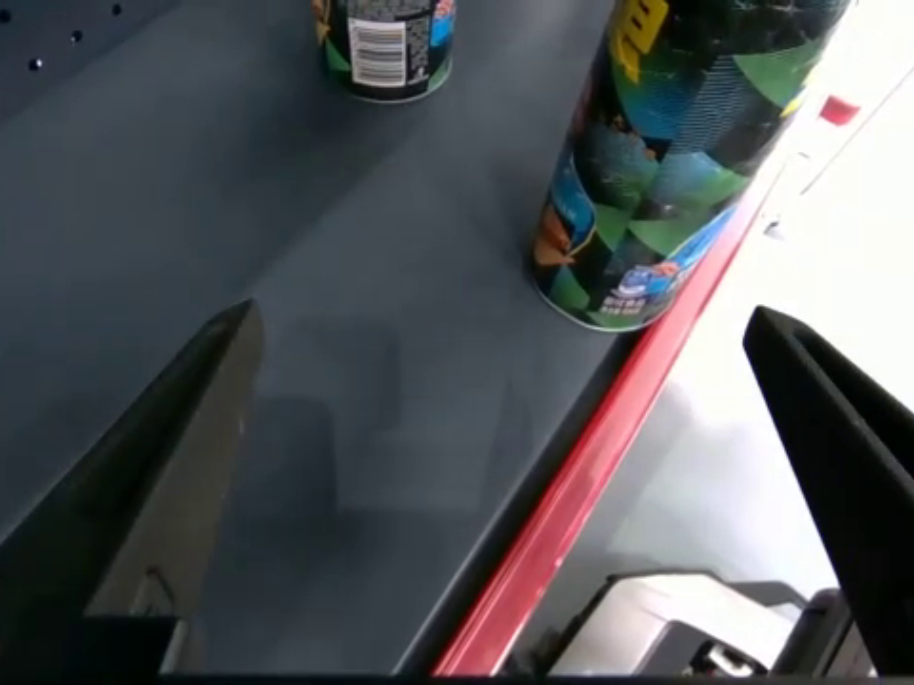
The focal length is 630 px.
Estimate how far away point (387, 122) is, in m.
0.306
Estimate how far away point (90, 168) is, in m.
0.280
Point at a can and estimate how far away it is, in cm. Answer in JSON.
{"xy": [694, 92], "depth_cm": 15.9}
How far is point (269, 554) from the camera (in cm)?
21.3
